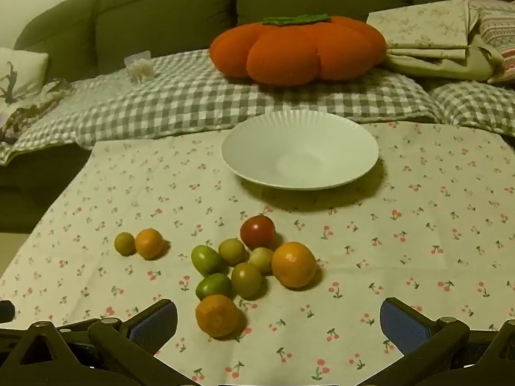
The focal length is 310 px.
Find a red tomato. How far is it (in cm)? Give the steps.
Pixel: (258, 231)
Opposite edges: (240, 233), (275, 230)
Size in pixels = sqrt((275 - 240)^2 + (233 - 230)^2) = 35 px
Physical size ≈ 3.7 cm
Depth = focal length * physical size / size in pixels = 310 * 3.7 / 35 = 32.8 cm
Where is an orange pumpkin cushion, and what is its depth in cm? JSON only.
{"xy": [298, 50], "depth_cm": 47.9}
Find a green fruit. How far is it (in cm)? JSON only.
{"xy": [125, 243], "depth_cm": 34.4}
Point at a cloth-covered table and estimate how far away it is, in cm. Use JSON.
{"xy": [467, 238], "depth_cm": 31.6}
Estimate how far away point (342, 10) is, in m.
0.812
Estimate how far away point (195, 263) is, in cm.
30.6
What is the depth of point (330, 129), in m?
0.470
